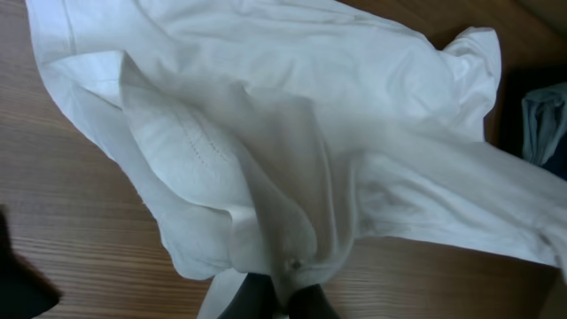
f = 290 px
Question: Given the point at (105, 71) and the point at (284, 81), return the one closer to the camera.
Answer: The point at (105, 71)

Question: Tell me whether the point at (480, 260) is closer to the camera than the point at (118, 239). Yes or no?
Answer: No

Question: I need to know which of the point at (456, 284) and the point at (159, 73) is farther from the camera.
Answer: The point at (456, 284)

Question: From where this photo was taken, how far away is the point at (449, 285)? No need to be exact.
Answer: 59cm

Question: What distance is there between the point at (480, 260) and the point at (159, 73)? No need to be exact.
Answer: 70cm

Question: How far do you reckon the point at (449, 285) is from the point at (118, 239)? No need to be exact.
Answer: 62cm

